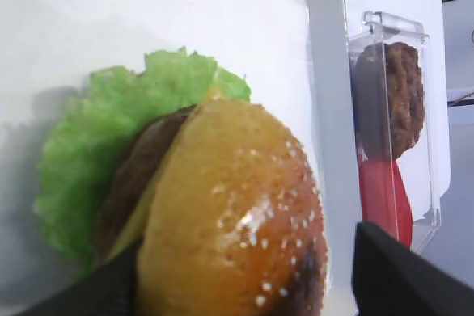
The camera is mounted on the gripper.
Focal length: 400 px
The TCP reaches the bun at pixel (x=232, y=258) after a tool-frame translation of 0.7 centimetres to the left, 2.0 centimetres up and 2.6 centimetres back.
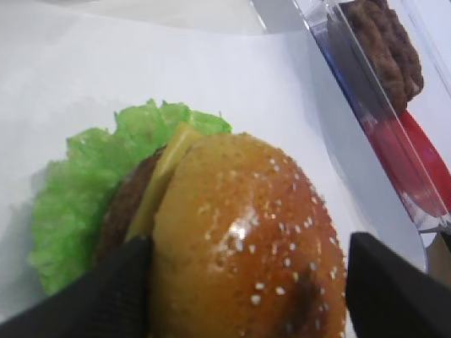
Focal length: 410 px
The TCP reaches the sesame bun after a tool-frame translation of 0.1 centimetres to the left, 1.4 centimetres up and 1.9 centimetres back.
